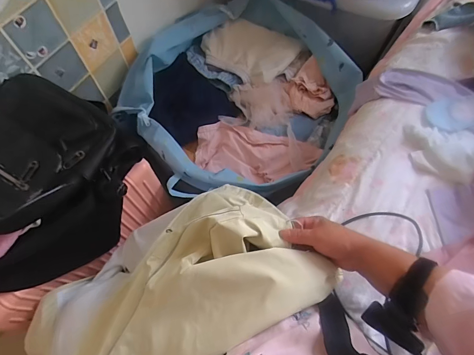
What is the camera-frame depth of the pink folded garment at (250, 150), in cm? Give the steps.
Edge pixels: (197, 138), (321, 154)
Physical size across the view ≈ 32.0 cm
Apparent size = √((321 − 197)² + (154 − 138)²) = 125 px
Focal length ≈ 320 px
Distance = focal length × physical size ÷ apparent size = 320 × 32.0 ÷ 125 = 81.9 cm
